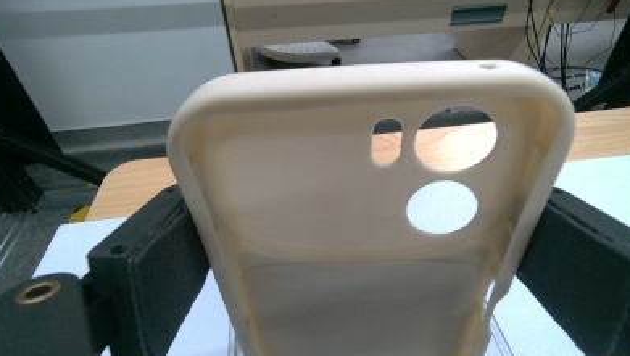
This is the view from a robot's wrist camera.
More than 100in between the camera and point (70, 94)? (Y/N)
N

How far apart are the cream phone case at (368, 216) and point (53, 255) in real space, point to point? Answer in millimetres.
~261mm

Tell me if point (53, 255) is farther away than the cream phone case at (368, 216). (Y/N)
Y

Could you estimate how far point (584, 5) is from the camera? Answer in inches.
About 51.6in from the camera.

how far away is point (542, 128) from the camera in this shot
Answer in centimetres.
It's 6.9cm away.

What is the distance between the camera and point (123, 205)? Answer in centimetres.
It's roughly 30.9cm from the lens.

